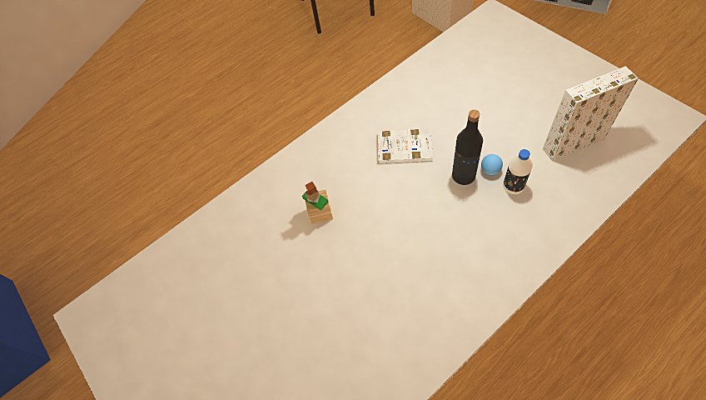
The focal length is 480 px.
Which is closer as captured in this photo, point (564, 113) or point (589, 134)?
point (564, 113)

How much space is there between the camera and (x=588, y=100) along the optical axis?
1.320 m

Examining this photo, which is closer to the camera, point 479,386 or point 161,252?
point 161,252

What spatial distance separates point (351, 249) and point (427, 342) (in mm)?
352

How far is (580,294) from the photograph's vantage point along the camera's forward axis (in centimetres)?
210.8

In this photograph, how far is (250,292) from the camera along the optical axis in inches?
55.94

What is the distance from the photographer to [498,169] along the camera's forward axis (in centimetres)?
149.7

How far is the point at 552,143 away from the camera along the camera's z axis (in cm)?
150.3

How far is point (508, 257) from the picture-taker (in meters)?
1.392

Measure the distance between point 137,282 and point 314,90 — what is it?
1753 mm

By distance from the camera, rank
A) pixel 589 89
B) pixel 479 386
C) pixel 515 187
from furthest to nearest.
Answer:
1. pixel 479 386
2. pixel 515 187
3. pixel 589 89

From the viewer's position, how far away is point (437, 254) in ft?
4.661

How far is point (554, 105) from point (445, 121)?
37.7 centimetres

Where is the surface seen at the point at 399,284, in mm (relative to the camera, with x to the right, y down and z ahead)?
(134, 245, 1386)

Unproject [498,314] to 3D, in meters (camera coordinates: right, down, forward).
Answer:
(0.400, 0.315, 1.312)

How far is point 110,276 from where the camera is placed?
149.9cm

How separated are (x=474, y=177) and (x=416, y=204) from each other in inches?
8.13

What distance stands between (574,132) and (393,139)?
0.566 metres

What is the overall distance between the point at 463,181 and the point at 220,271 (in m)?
0.810

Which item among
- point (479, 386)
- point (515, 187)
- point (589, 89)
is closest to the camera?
point (589, 89)

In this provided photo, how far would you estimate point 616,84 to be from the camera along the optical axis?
1.326 metres

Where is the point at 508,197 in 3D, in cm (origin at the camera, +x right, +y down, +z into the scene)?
(48.6, -0.9, 149.4)
